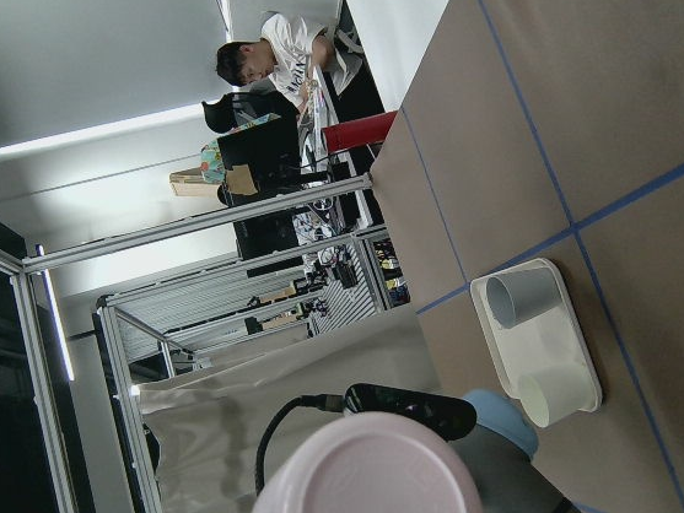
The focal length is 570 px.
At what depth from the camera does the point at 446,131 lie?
1010 mm

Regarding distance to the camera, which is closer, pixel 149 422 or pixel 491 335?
pixel 491 335

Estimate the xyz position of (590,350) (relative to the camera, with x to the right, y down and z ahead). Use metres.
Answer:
(0.331, 0.126, 0.756)

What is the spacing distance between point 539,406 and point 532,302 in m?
0.141

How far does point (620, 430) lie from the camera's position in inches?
28.95

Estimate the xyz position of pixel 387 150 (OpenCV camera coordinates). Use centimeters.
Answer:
(10.9, -25.5, 136.4)

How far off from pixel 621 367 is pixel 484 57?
0.462m

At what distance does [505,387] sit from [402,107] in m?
0.596

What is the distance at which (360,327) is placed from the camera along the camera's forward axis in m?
2.026

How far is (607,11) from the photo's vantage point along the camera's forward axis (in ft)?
1.844

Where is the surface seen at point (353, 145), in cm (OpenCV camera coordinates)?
(2.8, -28.2, 143.8)

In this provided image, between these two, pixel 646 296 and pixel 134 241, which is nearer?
pixel 646 296

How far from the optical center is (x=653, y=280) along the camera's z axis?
0.604 m

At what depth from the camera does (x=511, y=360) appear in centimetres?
99.8

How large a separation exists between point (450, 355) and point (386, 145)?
1.697 ft

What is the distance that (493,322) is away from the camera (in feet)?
3.386

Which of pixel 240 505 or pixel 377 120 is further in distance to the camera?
pixel 240 505

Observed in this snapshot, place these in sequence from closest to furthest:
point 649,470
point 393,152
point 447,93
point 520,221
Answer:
1. point 649,470
2. point 520,221
3. point 447,93
4. point 393,152

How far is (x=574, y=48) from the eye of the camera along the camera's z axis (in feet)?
2.048

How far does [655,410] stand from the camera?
0.659 metres

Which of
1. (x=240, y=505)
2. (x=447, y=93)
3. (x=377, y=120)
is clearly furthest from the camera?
(x=240, y=505)

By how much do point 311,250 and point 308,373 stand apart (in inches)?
18.30

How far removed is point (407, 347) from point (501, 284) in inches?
51.25
